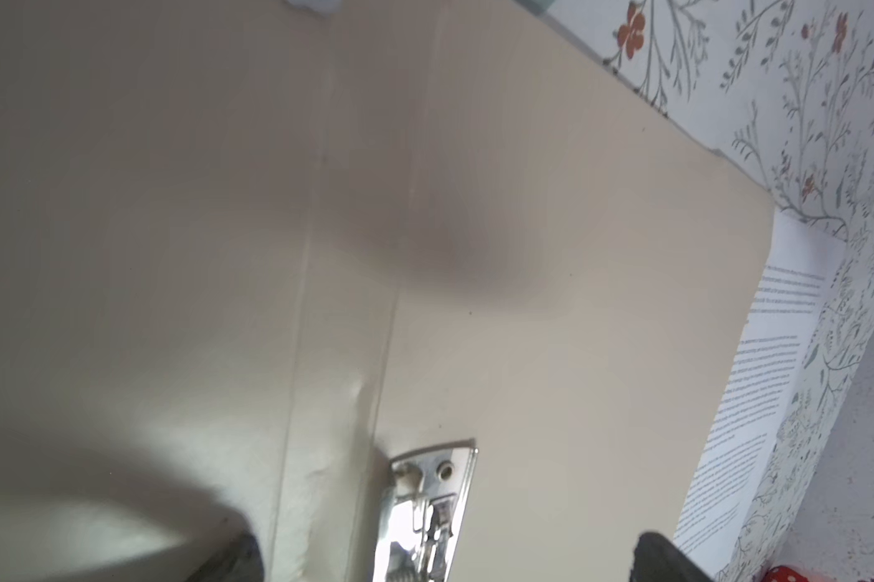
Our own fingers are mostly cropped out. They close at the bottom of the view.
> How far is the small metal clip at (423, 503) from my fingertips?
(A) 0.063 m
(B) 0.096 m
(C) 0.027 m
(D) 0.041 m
(C) 0.027 m
